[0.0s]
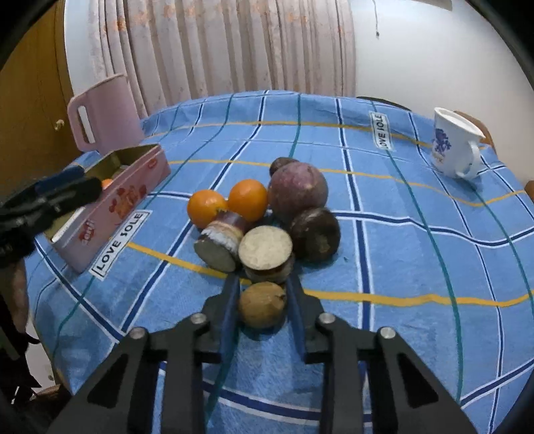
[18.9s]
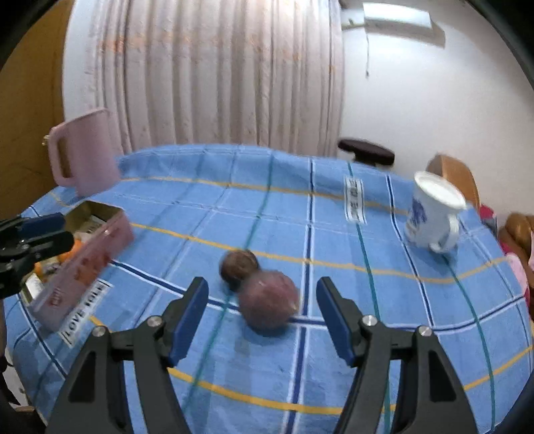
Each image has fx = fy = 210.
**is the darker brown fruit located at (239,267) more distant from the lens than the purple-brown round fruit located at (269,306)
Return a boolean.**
true

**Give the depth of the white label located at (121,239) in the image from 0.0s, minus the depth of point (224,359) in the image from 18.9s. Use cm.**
4.2 cm

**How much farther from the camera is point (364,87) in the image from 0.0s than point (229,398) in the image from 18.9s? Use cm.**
166.2 cm

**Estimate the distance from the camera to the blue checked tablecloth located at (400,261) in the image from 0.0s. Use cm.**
12.8 cm

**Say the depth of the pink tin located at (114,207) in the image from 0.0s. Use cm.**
18.9 cm

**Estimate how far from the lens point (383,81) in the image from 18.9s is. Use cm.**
154.0 cm

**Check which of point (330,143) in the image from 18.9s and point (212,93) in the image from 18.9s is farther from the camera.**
point (330,143) in the image from 18.9s

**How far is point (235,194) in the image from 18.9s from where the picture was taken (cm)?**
36.1 cm

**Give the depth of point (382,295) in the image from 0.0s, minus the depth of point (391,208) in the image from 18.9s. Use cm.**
-20.3 cm

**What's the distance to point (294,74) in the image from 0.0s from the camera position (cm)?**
132.5 cm

